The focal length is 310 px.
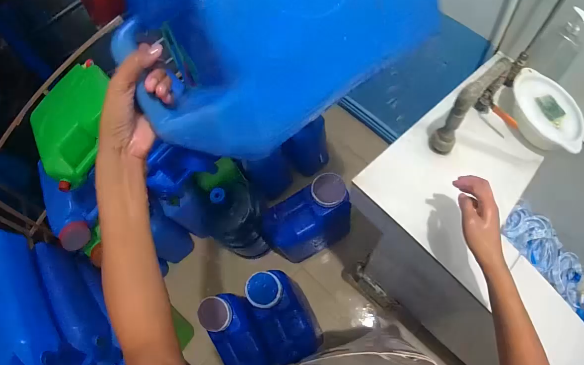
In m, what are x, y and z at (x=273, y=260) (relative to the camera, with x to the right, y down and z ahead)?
(-0.091, 0.356, 1.383)

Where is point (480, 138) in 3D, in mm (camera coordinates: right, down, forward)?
(394, -102, 558)

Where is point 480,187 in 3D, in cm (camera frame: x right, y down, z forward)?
(26.1, 0.2, 36.8)

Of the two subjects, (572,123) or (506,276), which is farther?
(572,123)

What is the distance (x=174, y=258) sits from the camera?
1.318 m

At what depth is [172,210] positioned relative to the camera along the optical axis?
1.134 meters

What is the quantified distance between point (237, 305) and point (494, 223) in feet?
2.676

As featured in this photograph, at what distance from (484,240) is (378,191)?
0.735 feet

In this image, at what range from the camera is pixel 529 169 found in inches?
20.20

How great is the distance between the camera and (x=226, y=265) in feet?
4.442

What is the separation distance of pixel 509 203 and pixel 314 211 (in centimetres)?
65.8

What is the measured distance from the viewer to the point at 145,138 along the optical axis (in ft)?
0.889

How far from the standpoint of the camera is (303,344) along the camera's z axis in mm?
870

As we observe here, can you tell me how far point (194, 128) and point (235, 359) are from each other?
0.837m

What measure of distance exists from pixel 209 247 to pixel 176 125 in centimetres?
121.7

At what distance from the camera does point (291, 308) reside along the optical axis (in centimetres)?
93.0

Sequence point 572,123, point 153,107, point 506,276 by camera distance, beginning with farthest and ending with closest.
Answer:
point 572,123 → point 506,276 → point 153,107

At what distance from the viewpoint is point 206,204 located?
1.096m

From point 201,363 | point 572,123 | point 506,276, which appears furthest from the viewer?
point 201,363

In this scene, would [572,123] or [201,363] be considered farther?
[201,363]

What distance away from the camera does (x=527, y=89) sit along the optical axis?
509 millimetres

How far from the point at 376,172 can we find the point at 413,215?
4.12 inches
